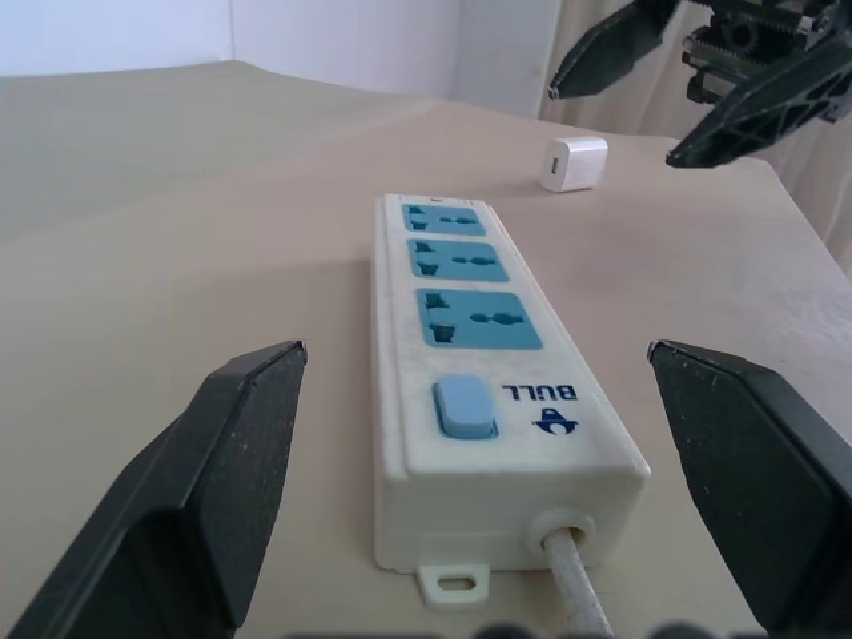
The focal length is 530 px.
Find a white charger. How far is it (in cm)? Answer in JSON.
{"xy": [574, 165], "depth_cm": 39.3}
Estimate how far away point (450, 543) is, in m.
0.120
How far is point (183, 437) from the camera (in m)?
0.065
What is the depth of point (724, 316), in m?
0.257
